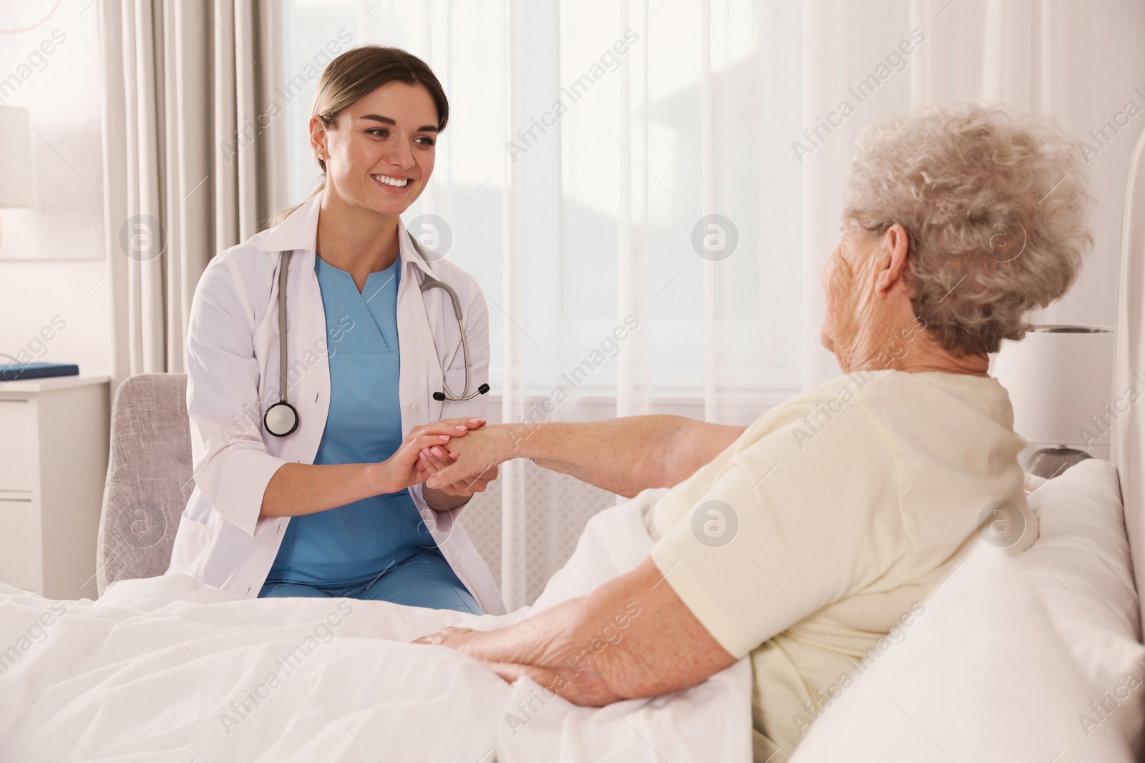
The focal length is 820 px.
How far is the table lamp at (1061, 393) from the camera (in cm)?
166.3
